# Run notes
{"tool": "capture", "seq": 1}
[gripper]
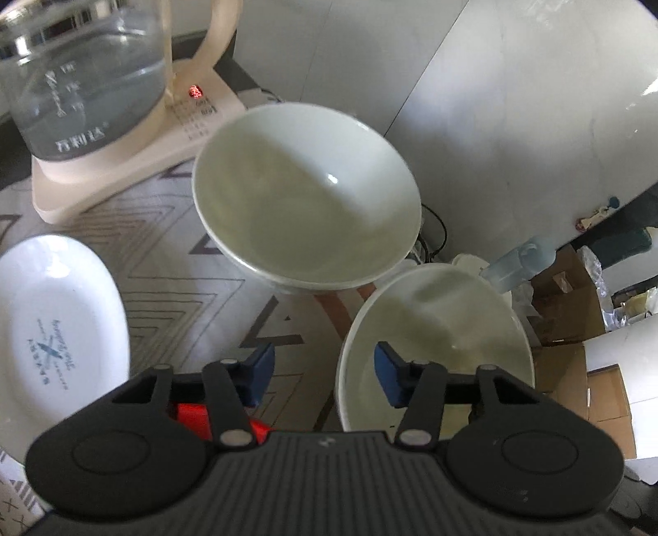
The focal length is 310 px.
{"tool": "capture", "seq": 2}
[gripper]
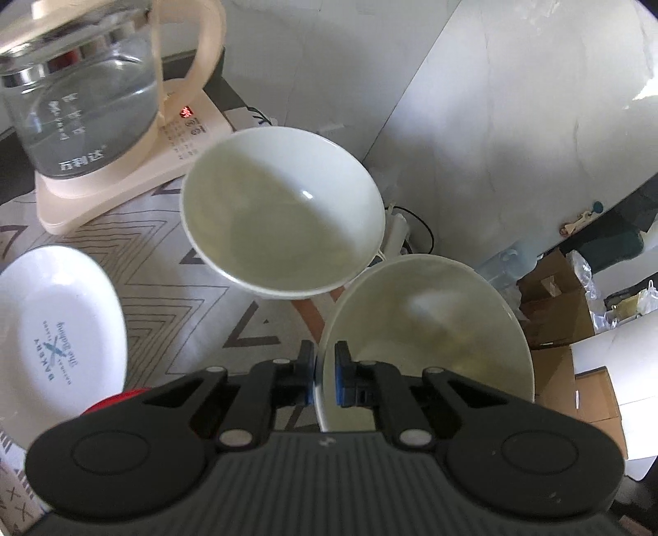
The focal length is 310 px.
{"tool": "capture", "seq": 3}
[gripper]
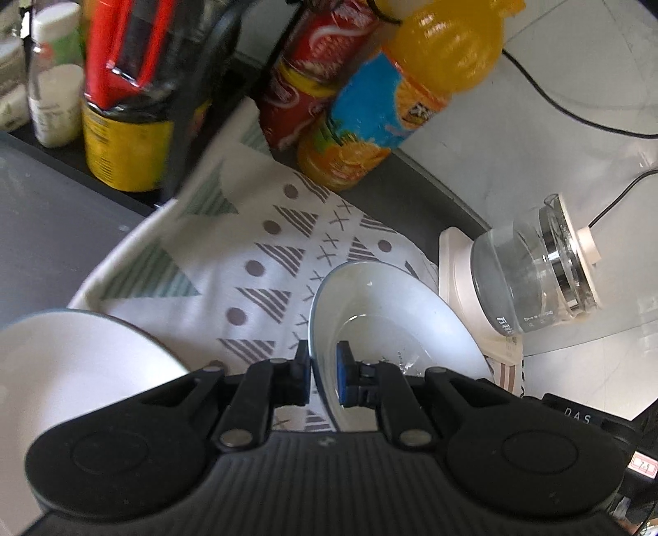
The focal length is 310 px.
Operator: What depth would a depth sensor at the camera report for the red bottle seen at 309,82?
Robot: 23.6 cm
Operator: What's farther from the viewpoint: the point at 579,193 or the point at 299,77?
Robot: the point at 579,193
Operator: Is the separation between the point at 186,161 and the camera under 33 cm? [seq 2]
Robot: yes
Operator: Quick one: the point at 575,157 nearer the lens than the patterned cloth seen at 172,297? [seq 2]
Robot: no
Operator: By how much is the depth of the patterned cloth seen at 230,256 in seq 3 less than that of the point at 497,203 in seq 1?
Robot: 45.0 cm
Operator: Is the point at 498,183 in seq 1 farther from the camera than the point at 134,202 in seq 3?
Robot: yes
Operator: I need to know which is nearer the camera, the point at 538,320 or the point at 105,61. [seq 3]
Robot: the point at 105,61
